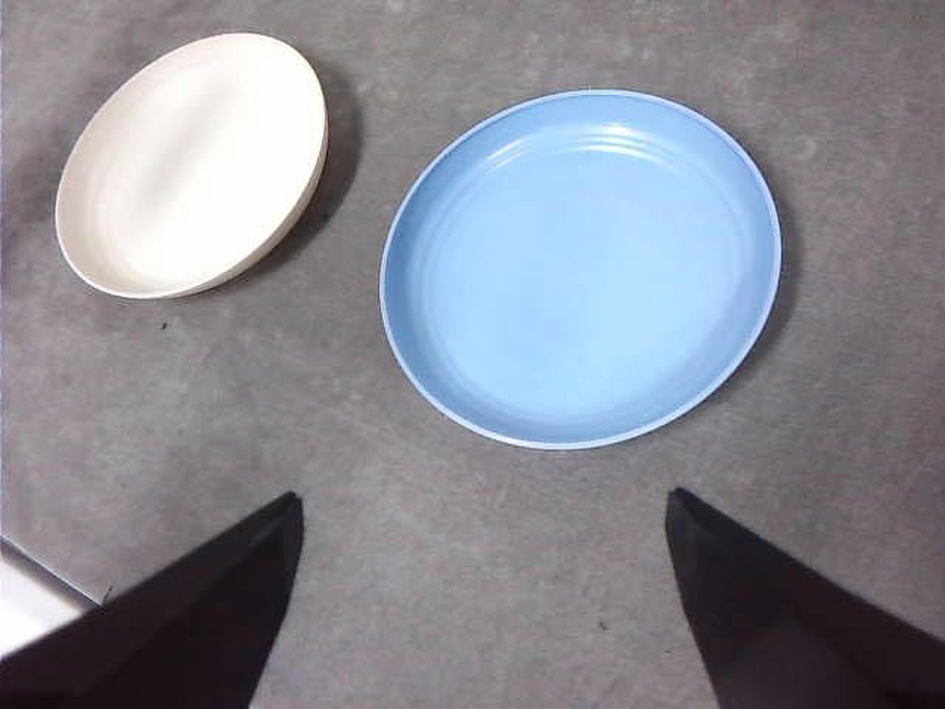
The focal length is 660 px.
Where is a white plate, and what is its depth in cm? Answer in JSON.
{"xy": [192, 164], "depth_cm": 45.7}
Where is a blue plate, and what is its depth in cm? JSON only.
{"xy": [582, 265], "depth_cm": 35.5}
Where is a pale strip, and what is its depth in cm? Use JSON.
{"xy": [30, 597], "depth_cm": 37.5}
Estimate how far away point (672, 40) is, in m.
0.40
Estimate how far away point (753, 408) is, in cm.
31.0
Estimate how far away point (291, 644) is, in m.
0.33
